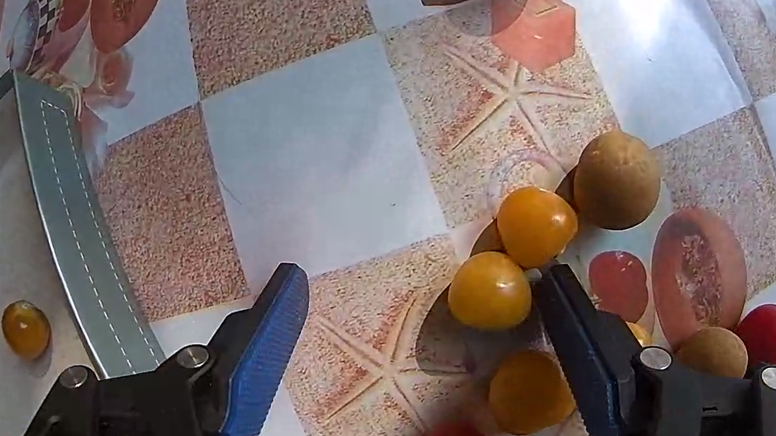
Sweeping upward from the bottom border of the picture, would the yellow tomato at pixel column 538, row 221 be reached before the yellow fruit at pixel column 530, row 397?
no
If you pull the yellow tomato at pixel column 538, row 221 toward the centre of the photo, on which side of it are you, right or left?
left
